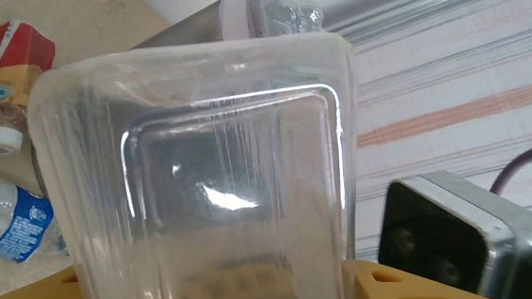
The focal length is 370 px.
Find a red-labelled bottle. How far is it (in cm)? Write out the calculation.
Position in the image: (17, 53)
Edge pixels: (1, 155), (23, 22)
Apparent span = sqrt((23 - 1)**2 + (155 - 22)**2) = 135 px
Actual span ~ 13.2 cm
Depth = focal length * actual span / apparent span = 370 * 13.2 / 135 = 36.2 cm
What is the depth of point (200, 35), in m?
0.34
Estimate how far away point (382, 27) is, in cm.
80.8
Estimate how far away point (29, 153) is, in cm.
39.4
